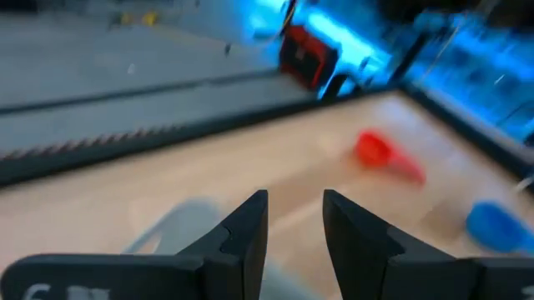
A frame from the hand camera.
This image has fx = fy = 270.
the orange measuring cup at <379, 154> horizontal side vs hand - Right.
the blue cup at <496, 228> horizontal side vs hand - Right.
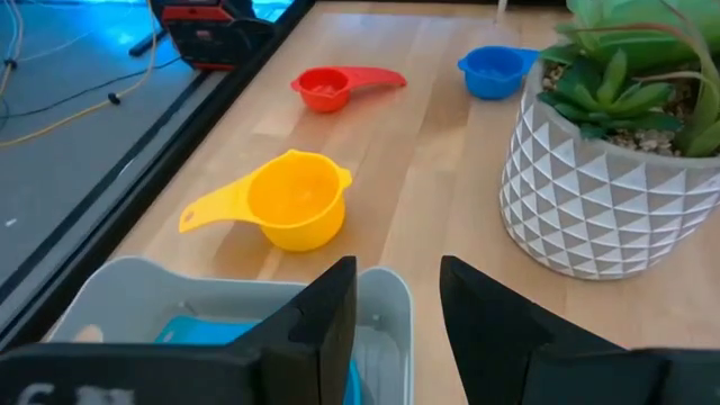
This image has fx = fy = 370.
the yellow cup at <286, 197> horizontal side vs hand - Left.
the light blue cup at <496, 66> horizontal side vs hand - Right.
